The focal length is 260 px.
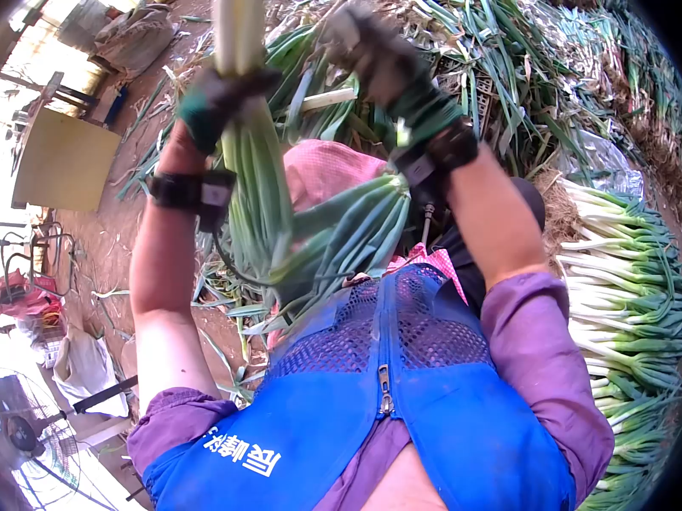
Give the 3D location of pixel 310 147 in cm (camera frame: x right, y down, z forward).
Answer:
(-5.3, -19.4, 44.2)

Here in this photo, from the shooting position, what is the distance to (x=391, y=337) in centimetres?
22.5

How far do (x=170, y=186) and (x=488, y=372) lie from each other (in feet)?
1.140

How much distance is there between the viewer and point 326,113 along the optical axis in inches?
22.85

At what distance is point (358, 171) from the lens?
0.495 metres

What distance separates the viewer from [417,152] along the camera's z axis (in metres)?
0.231

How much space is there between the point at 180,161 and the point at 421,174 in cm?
24.0

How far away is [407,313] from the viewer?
267 millimetres

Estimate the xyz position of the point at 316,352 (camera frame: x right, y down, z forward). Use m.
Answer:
(-0.023, 0.091, 0.235)

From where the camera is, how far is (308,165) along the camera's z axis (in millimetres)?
432

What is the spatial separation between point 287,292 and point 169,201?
23.5 centimetres

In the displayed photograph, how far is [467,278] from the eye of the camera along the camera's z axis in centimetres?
44.7

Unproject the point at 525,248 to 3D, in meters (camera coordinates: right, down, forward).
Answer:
(0.205, -0.009, 0.238)

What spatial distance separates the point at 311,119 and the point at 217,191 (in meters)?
0.442

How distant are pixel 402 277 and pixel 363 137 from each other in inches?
16.48

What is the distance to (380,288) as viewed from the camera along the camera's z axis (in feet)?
1.231

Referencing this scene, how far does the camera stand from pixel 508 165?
80.9 cm
